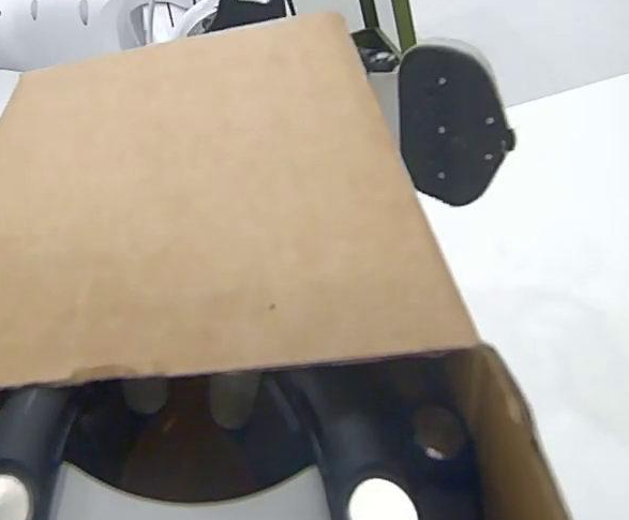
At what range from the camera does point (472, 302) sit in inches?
15.84

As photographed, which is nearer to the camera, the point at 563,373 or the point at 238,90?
the point at 238,90

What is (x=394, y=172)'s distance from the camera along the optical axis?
3.27 inches

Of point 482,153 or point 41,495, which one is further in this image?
point 482,153

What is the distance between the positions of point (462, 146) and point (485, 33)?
1869 millimetres

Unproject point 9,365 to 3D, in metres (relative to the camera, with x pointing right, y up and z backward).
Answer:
(-0.039, -0.014, -0.063)

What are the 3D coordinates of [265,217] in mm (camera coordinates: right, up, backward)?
(-8, 7, -77)

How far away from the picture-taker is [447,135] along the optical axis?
0.177 metres

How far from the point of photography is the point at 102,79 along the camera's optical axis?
0.096 metres

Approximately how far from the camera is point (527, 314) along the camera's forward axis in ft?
1.260

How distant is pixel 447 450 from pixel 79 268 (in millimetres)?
56

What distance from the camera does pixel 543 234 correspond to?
425 mm

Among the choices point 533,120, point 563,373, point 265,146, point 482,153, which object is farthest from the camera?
point 533,120

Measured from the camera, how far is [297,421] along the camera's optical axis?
0.078 meters

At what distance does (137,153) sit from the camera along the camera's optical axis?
0.279ft

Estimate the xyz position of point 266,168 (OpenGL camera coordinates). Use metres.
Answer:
(-0.008, 0.015, -0.083)

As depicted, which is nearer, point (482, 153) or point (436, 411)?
point (436, 411)

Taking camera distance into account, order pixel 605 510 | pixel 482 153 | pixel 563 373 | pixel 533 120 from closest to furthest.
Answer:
pixel 482 153 < pixel 605 510 < pixel 563 373 < pixel 533 120

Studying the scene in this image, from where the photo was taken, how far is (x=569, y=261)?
0.403 meters

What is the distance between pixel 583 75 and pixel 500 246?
132.0 cm

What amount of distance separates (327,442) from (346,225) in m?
0.029

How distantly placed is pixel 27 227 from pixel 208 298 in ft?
0.110

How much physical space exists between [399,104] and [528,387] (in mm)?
234
